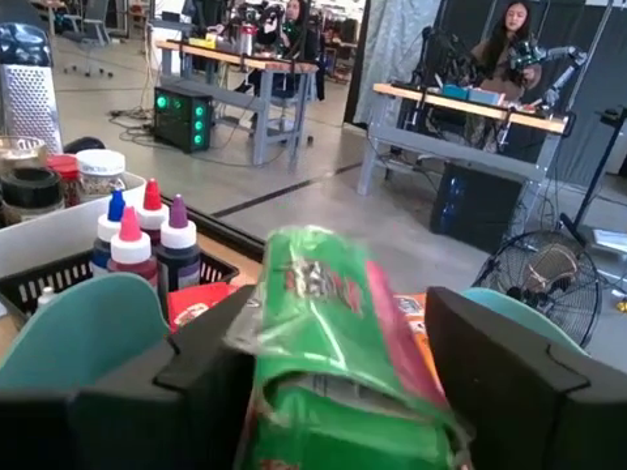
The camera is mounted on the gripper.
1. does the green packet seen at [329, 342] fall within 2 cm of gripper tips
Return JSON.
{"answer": false}
